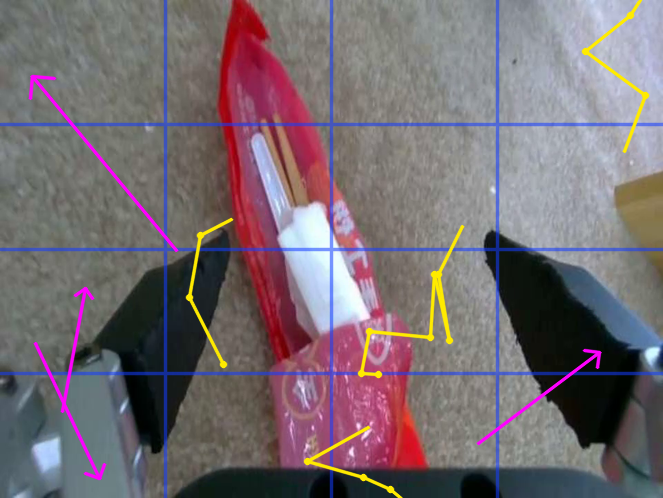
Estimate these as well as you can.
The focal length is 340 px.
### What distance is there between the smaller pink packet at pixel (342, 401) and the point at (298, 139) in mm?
97

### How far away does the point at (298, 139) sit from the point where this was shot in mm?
171

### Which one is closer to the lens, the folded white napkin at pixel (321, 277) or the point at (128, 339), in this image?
point at (128, 339)

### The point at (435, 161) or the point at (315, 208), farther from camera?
point at (435, 161)

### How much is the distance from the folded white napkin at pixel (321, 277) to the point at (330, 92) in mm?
103

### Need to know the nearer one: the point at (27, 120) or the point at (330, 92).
point at (27, 120)

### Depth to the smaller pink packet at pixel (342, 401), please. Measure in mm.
139

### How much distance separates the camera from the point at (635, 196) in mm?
412

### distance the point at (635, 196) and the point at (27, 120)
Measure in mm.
567

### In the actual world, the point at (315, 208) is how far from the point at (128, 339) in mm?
98

